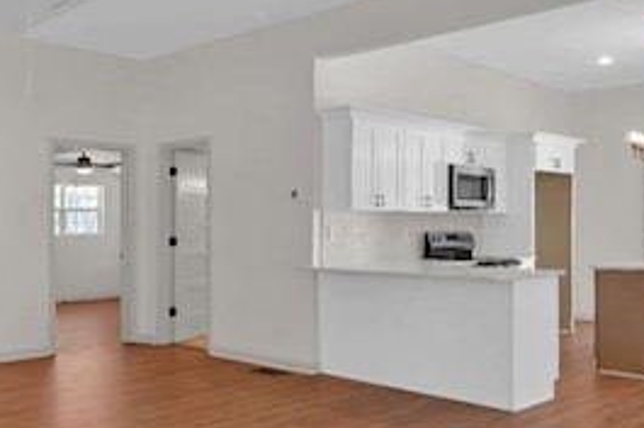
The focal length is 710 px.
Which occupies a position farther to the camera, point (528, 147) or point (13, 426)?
point (528, 147)

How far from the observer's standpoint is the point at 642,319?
5752mm

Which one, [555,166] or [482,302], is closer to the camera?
[482,302]

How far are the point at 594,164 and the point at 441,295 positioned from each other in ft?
16.6

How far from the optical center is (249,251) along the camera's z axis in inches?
257

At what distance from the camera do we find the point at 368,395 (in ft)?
17.0

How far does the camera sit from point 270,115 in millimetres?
6401

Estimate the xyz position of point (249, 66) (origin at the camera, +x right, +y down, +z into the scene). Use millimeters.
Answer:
(-663, -1329, 6645)

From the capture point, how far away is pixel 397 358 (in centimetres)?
535

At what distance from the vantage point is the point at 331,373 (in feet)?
19.1

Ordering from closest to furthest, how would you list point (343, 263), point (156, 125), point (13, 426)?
point (13, 426), point (343, 263), point (156, 125)

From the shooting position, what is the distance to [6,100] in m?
6.81

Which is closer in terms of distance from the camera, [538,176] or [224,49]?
[224,49]

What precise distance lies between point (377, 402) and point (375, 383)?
537 millimetres

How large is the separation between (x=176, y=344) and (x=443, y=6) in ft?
14.8

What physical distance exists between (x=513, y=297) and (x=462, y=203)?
2.60 meters

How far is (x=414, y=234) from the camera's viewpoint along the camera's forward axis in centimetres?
726

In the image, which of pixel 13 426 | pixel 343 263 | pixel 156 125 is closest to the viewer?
pixel 13 426

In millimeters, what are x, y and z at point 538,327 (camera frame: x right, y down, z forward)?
(1494, 788, 4867)

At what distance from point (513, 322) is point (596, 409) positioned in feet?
2.84

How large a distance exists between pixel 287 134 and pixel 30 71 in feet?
8.88

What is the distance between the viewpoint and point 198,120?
7.13 metres

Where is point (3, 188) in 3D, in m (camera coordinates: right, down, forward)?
(-3.00, -0.22, 6.80)
